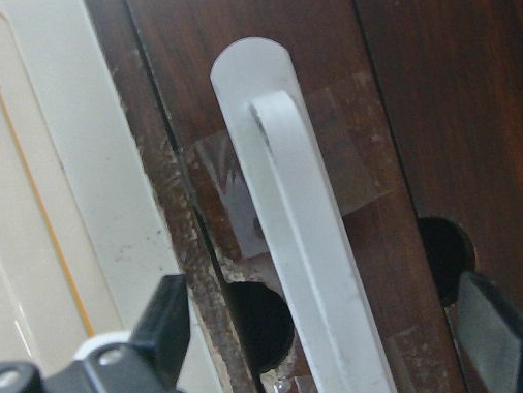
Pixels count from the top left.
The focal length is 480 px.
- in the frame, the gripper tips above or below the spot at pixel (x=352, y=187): Below.
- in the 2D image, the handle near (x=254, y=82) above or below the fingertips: Above.
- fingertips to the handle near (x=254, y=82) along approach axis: 2.5 cm.
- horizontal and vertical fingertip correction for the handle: 2.4 cm left and 6.2 cm up.
